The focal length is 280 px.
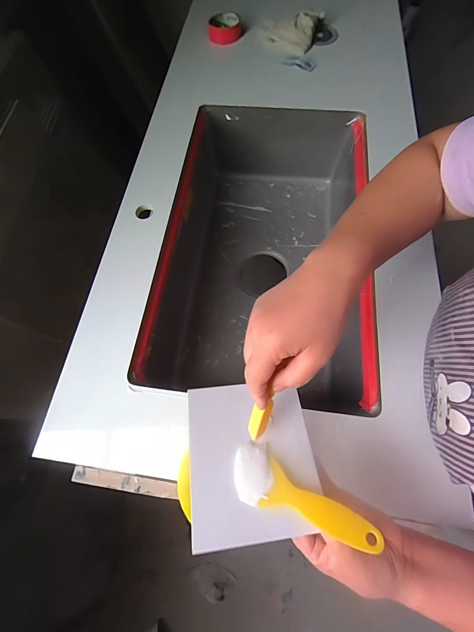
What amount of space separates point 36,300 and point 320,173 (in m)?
0.839

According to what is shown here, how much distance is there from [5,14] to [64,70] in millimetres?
209

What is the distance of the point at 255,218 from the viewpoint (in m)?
0.792

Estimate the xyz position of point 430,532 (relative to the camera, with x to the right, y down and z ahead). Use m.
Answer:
(0.247, 0.275, 0.377)

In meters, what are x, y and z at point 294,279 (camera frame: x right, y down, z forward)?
(0.054, -0.035, 0.266)

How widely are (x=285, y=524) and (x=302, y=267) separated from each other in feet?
0.820

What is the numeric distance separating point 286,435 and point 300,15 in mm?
974

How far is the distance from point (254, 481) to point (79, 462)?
27.8 cm

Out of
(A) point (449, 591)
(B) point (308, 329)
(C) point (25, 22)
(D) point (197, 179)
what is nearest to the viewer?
(B) point (308, 329)

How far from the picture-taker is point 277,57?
67.5 cm

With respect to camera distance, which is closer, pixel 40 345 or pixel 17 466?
pixel 40 345

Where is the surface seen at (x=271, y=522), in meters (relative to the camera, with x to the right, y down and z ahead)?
(0.034, 0.202, 0.288)

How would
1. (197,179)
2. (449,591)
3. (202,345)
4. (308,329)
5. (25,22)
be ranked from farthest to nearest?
(25,22) > (197,179) > (202,345) > (449,591) > (308,329)

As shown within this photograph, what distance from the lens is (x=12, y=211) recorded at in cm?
63.0

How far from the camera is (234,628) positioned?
3.123 ft

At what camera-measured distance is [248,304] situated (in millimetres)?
710

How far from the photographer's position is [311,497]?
0.939 feet

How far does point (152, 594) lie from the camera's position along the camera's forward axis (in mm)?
1006

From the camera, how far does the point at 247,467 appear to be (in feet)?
0.999

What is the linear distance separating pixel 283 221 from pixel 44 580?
1306 millimetres

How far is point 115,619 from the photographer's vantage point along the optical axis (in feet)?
3.183

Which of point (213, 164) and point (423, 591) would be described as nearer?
point (423, 591)

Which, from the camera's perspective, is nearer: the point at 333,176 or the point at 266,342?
the point at 266,342
